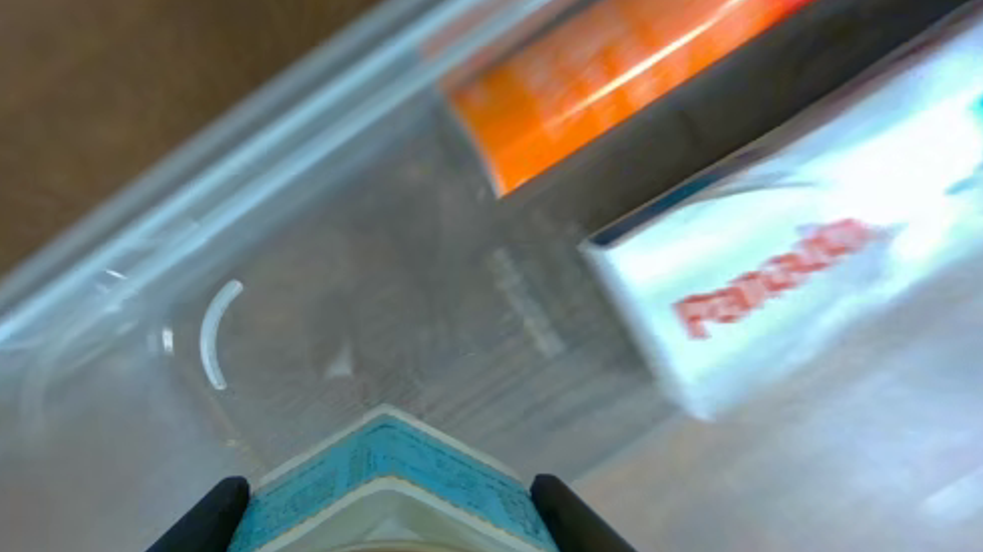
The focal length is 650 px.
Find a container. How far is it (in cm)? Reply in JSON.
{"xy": [307, 282], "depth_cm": 17.8}
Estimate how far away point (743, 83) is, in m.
0.173
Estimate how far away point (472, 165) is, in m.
0.174
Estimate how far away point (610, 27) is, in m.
0.142
